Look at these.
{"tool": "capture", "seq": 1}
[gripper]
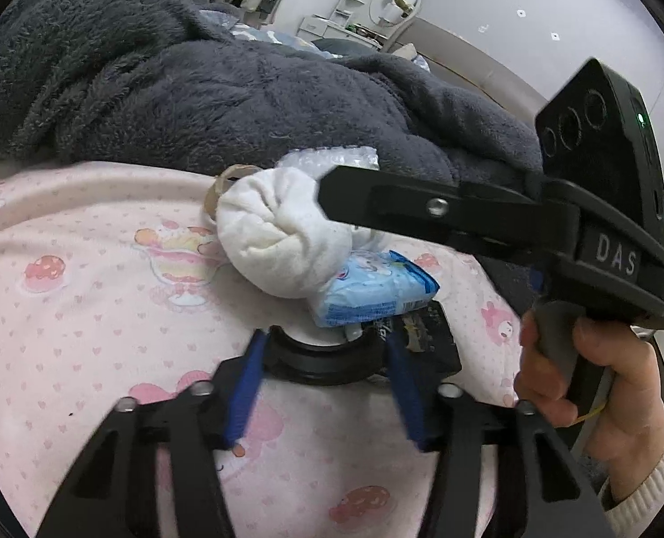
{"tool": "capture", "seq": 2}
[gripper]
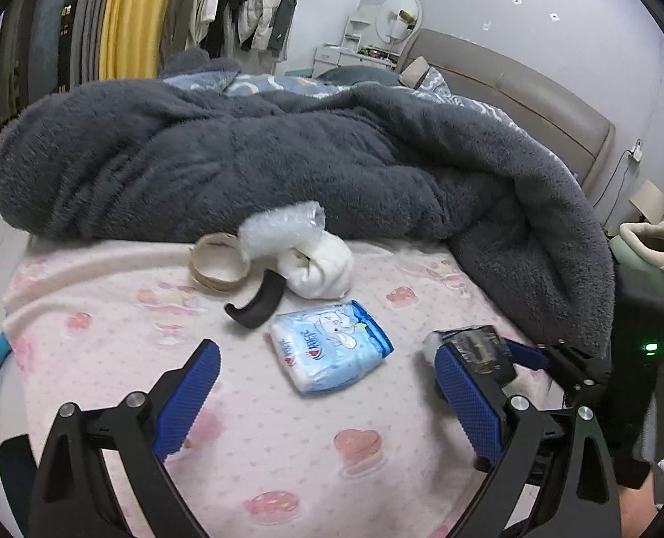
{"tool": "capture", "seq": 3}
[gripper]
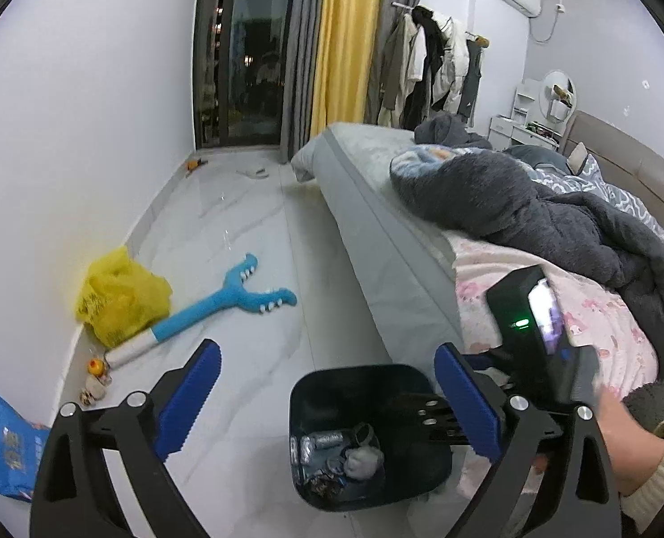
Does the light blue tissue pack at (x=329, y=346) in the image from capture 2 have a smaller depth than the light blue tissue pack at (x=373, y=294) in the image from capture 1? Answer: No.
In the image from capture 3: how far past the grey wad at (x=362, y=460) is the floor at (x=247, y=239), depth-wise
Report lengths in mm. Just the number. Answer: 665
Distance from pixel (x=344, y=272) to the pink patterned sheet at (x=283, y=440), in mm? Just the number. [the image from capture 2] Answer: 134
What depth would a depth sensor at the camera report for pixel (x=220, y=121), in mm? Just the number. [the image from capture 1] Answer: 158
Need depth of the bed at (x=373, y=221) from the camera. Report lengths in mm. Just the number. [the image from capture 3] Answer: 631
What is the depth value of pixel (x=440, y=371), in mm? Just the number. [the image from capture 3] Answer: 103
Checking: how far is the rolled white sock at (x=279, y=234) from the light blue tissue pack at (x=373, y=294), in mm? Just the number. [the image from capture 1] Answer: 54
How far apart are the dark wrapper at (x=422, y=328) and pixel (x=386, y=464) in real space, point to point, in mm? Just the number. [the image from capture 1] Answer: 78
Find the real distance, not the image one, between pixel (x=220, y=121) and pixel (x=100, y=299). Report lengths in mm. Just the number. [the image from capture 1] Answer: 136
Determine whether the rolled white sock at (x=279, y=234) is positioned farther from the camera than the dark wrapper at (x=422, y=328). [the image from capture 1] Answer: No.
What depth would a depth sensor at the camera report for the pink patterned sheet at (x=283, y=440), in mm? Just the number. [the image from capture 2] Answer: 134
